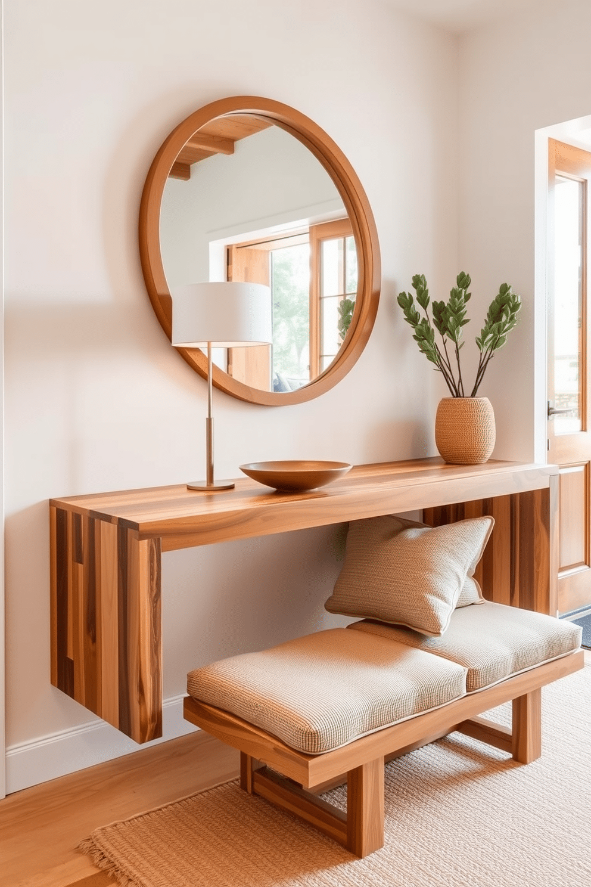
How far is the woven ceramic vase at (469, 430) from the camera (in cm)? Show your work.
Opposite edges: (465, 397), (465, 464)
Physical size ≈ 24.7 cm
Size in the image = 464 - 397 = 67 px
Focal length ≈ 760 px
Depth = focal length * physical size / size in the image = 760 * 24.7 / 67 = 280.2 cm
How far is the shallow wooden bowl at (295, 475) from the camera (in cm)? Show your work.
Opposite edges: (239, 469), (350, 469)
Physical size ≈ 30.5 cm
Size in the image = 350 - 239 = 111 px
Depth = focal length * physical size / size in the image = 760 * 30.5 / 111 = 208.8 cm
